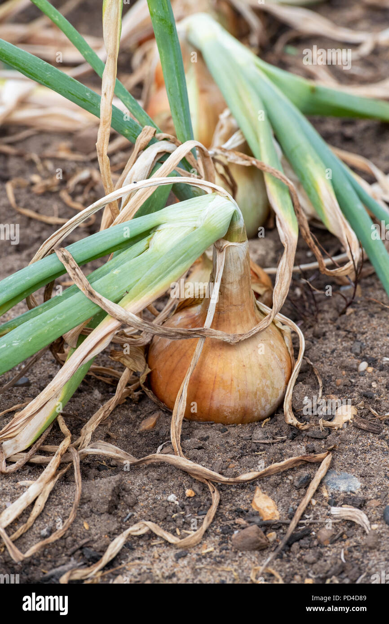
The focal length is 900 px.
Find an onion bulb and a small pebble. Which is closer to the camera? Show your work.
Onion bulb: pixel (220, 361), depth ≈ 50.7 cm
Small pebble: pixel (249, 539), depth ≈ 45.6 cm
Depths: 45.6 < 50.7
Closer to the camera: small pebble
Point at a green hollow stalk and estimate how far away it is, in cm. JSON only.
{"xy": [241, 102], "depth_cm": 65.7}
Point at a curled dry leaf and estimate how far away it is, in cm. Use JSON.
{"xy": [352, 516], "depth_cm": 46.7}
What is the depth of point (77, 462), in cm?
48.5
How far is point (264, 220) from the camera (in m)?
0.697
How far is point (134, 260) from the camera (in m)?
0.475
